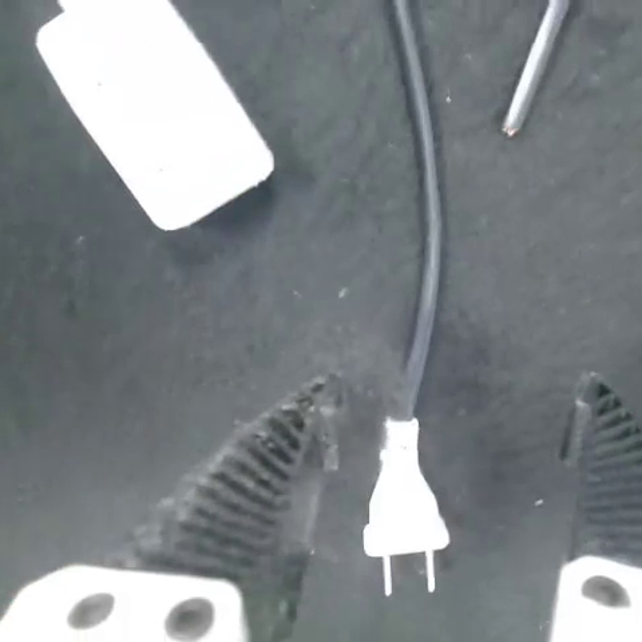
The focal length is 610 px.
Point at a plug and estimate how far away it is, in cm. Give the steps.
Pixel: (407, 524)
Opposite edges: (369, 506), (436, 506)
Size in the image = 436 − 369 = 67 px
Physical size ≈ 1.8 cm
Depth = focal length × physical size / size in the image = 610 × 1.8 / 67 = 16.4 cm
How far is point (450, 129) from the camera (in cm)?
15.5
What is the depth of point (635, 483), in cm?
9.7
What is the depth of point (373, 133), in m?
0.153
